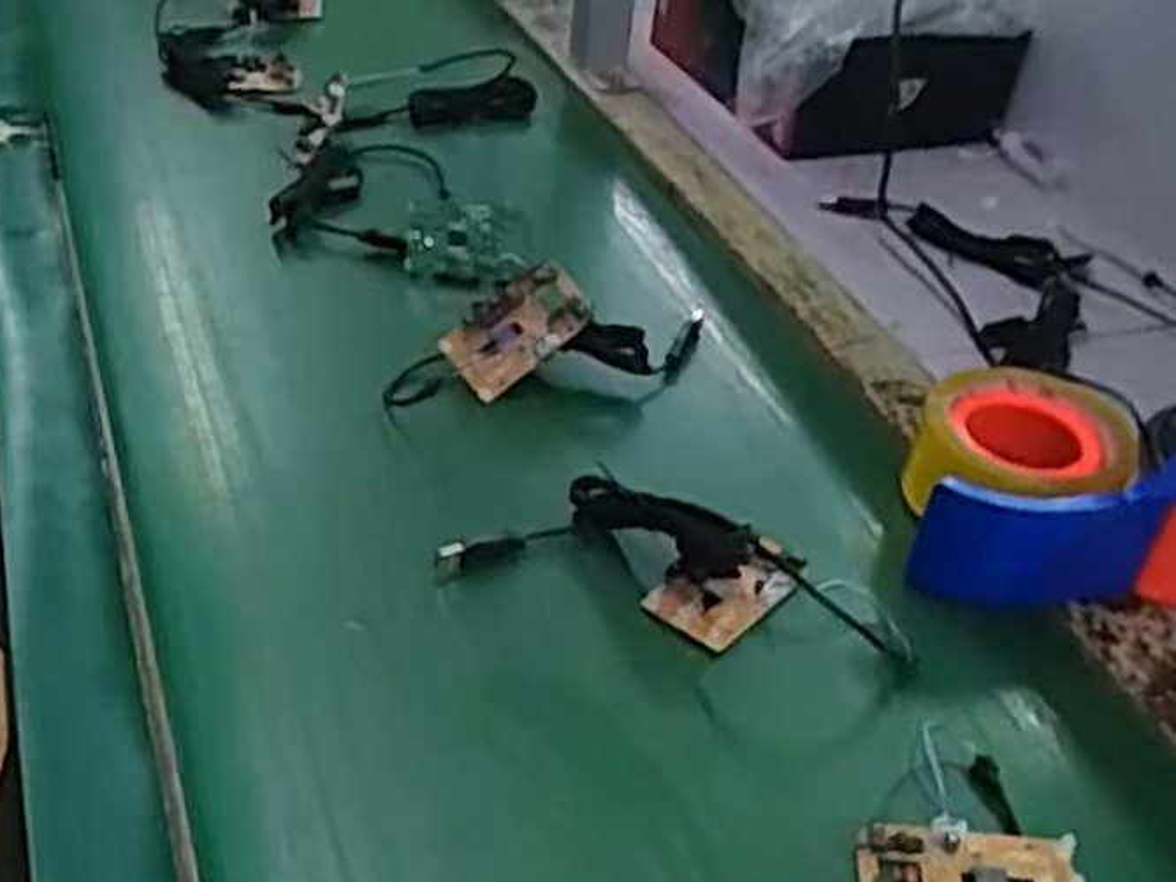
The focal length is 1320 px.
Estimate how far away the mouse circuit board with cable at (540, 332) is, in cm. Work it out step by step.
Endpoints: (391, 380), (699, 344)
True size ≈ 17.8 cm
Apparent size = sqrt((699 - 391)^2 + (380 - 344)^2) = 310 px
Distance from the camera = focal length * true size / apparent size = 1320 * 17.8 / 310 = 75.8 cm
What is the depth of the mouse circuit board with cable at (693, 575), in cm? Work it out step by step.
Endpoints: (434, 554), (905, 643)
True size ≈ 22.3 cm
Apparent size = sqrt((905 - 434)^2 + (643 - 554)^2) = 479 px
Distance from the camera = focal length * true size / apparent size = 1320 * 22.3 / 479 = 61.5 cm
